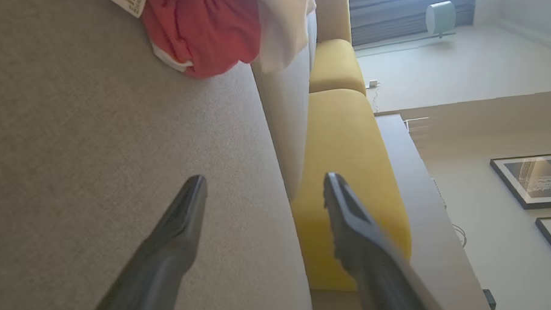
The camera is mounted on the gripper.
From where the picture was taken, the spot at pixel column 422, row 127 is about 6.3 ft away.
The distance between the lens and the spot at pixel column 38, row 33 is 0.4 ft.
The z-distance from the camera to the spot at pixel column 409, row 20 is 9.9 ft.
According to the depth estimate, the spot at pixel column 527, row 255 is 4.2 ft from the camera.
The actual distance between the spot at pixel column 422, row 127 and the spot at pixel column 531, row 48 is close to 4.4 ft.
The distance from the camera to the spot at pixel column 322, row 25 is 7.9 ft.
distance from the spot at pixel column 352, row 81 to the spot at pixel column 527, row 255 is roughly 3.7 ft
